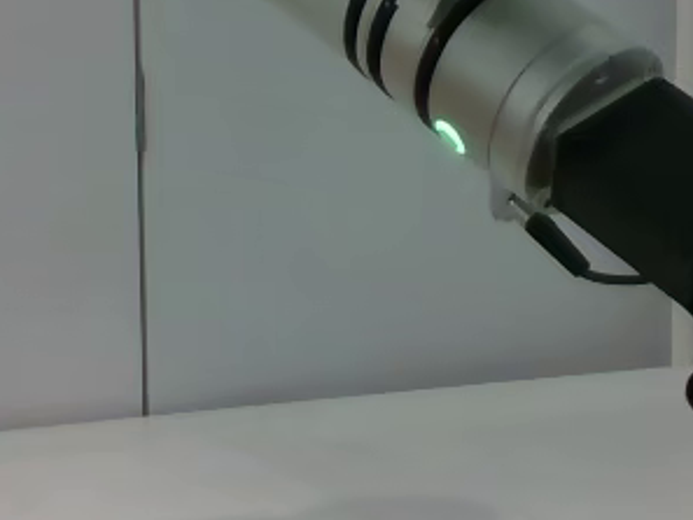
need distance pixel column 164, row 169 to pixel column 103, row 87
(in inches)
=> 2.3 in.
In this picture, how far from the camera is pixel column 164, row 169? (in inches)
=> 31.6 in.
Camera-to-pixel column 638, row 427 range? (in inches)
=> 31.5 in.
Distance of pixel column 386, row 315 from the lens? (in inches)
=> 34.5 in.
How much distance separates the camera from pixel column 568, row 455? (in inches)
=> 29.2 in.
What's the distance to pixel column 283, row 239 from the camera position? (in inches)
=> 33.1 in.
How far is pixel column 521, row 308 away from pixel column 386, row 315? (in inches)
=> 3.8 in.
